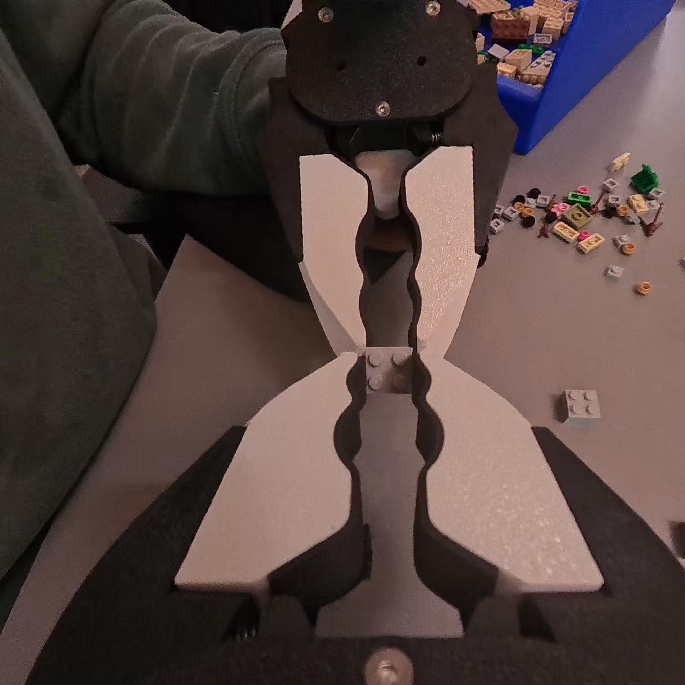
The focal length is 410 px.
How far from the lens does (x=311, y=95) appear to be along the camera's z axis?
0.168 m

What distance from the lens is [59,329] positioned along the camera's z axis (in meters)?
0.227

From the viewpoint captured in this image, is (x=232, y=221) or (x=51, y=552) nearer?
(x=51, y=552)

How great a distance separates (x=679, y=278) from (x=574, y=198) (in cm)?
9.0

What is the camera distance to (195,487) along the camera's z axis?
8.1cm

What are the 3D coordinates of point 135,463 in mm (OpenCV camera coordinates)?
(-110, 69, 233)

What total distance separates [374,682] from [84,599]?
4.5 cm

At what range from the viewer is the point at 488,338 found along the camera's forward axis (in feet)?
0.795

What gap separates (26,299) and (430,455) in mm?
212

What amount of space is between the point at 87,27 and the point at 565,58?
0.305 metres

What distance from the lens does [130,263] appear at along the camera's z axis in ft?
1.002

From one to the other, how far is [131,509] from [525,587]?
8.60 inches

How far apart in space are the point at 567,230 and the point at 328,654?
0.296m

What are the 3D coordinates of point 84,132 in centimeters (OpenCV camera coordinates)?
(-17.8, -14.4, 33.3)

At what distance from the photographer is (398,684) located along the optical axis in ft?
0.154

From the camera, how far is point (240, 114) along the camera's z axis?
0.909 ft

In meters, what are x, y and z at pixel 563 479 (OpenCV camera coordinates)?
(0.044, 0.027, 0.074)

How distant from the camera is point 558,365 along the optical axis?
225 millimetres

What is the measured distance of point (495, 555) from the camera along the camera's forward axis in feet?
0.200
